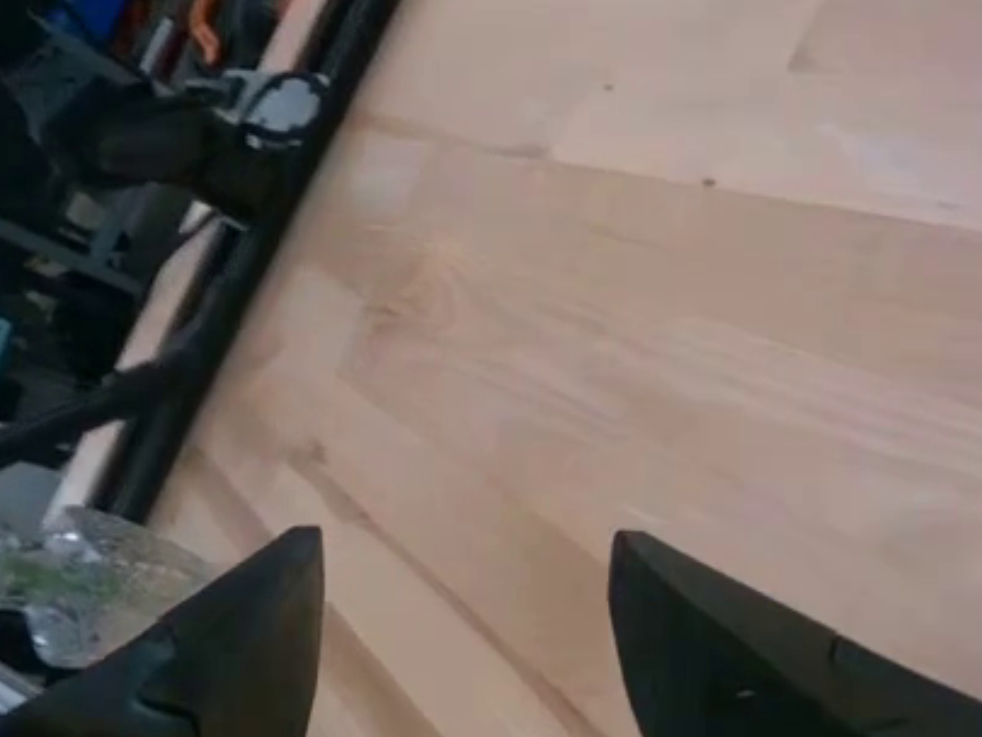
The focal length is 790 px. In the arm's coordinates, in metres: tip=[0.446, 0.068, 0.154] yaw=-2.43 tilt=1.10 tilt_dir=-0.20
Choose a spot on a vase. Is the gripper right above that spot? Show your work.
Vase: pixel (95, 575)
Spot straight below the gripper: (910, 655)
Error right in the picture ≈ -0.334 m
Error up in the picture ≈ 0.065 m
Picture right, in the arm's axes = (cos(yaw), sin(yaw)) = (cos(-2.43), sin(-2.43)) = (-0.757, -0.653)
Picture up, in the arm's axes = (-sin(yaw), cos(yaw)) = (0.653, -0.757)
Move = error right × picture right + error up × picture up = -0.334 × (-0.757, -0.653) + 0.065 × (0.653, -0.757) = (0.295, 0.169) m
New position = tip + move = (0.446, 0.068) + (0.295, 0.169) = (0.741, 0.237) m
Distance to move = √(0.295² + 0.169²) = 0.340 m
Lined up (within 0.02 m)? 0.340 ≥ 0.02, so no
